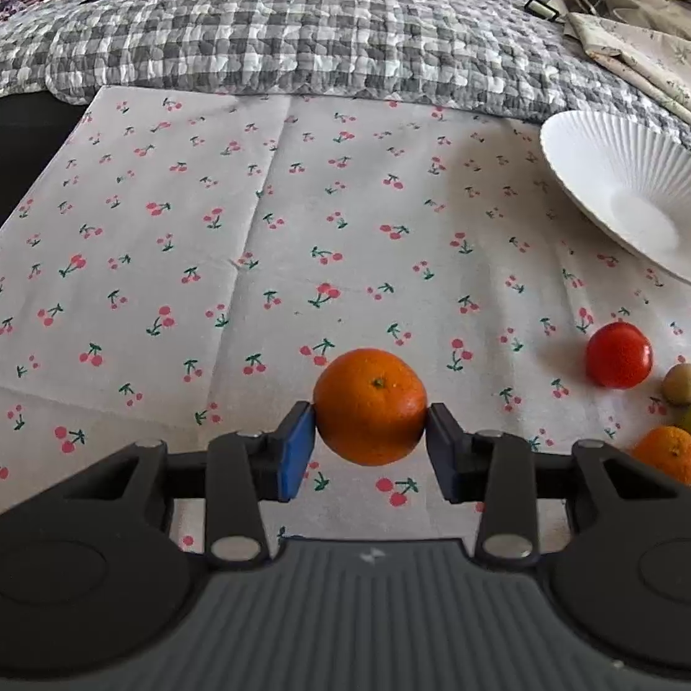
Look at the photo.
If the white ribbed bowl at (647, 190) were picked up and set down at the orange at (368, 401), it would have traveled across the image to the left.
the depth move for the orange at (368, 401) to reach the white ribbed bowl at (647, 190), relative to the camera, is farther
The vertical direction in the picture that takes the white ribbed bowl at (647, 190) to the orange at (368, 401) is down.
